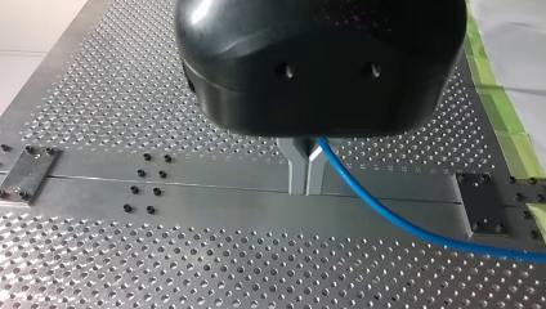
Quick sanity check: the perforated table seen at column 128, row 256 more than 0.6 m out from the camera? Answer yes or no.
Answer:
no
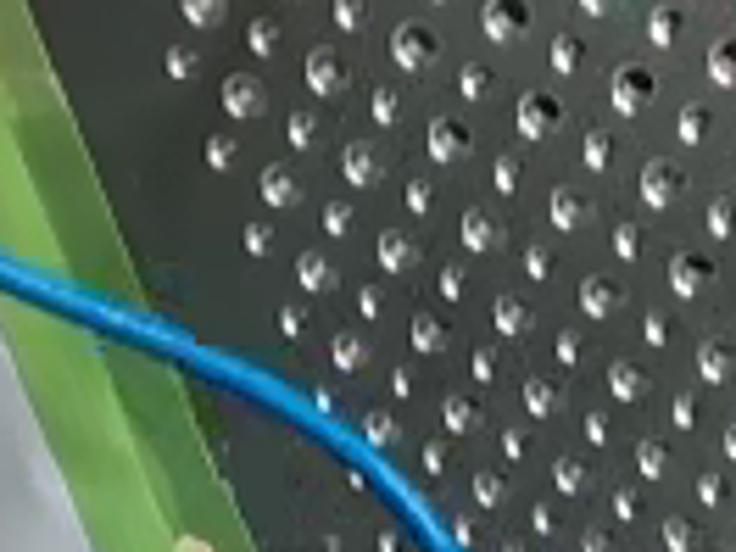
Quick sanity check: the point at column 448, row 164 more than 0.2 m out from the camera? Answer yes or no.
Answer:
yes
